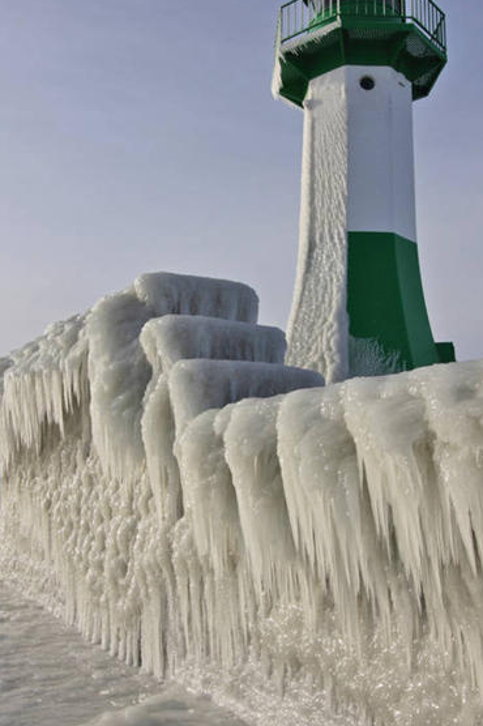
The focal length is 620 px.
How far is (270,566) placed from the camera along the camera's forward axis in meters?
2.89

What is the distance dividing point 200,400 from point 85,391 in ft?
6.87

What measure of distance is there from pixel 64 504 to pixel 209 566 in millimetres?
2656

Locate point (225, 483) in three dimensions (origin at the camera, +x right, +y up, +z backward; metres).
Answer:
(-0.08, -0.59, -3.08)

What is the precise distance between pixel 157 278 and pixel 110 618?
2.69 meters

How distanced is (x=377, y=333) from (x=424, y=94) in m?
7.12

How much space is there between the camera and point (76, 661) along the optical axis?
15.0ft

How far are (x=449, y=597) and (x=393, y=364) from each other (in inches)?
430

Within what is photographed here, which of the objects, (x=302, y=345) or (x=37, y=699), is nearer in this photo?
(x=37, y=699)

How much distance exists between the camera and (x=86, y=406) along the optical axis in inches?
220

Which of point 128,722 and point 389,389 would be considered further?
point 128,722

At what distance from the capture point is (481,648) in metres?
2.30

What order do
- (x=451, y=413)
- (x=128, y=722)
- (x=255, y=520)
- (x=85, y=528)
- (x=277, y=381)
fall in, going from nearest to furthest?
(x=451, y=413) → (x=255, y=520) → (x=128, y=722) → (x=277, y=381) → (x=85, y=528)

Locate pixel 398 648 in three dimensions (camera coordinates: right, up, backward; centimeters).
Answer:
(64, -116, -265)

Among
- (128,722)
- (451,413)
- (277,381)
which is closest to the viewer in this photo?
(451,413)

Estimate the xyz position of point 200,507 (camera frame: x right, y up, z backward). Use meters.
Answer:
(-0.21, -0.71, -3.14)

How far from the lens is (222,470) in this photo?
122 inches

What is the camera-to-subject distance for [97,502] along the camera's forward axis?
5.22 metres

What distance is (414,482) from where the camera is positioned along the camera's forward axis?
2194 millimetres

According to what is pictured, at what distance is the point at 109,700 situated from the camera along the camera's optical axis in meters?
3.85

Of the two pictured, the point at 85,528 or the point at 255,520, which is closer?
the point at 255,520

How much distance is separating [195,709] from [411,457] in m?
2.35

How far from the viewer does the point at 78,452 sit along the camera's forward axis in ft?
18.7
